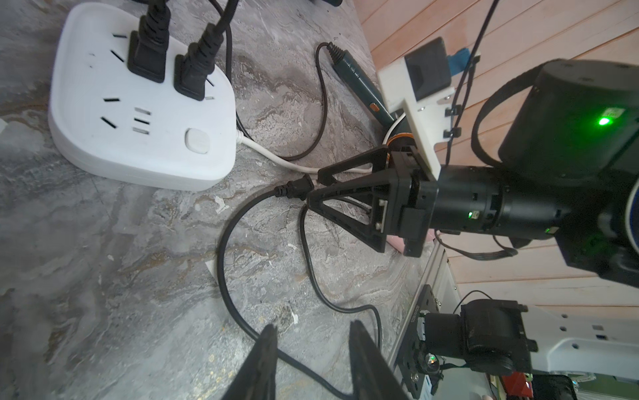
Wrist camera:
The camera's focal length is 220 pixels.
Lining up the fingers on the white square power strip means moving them 10.3 centimeters to the left and 6.6 centimeters up.
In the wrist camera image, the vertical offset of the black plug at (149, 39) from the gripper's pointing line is 10.9 centimeters up.
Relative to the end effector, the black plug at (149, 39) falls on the left.
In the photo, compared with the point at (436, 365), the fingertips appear higher.
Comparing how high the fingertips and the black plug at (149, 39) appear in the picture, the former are lower.
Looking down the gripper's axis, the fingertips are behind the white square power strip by 6.9 centimeters.
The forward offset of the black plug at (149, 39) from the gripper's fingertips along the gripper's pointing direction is 8.8 centimeters.
